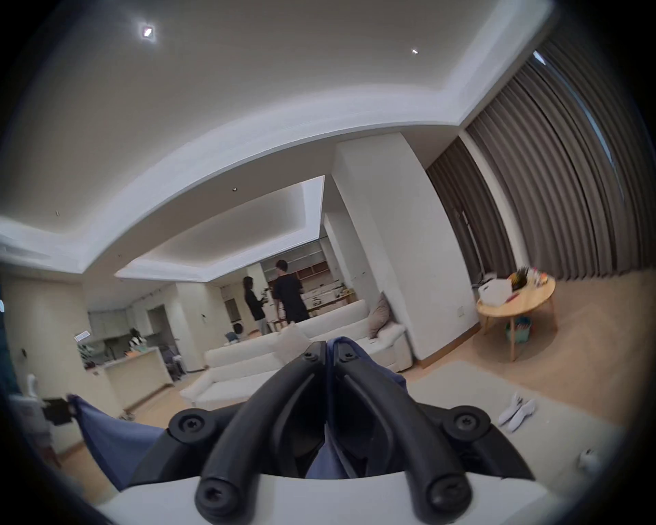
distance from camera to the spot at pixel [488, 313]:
3.9 feet.
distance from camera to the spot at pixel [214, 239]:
11.5 feet.
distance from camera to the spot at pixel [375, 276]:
7.1 feet.
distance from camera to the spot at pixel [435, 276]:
5.4 feet.
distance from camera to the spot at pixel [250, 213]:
10.3 feet.
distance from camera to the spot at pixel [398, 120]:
5.6 feet.
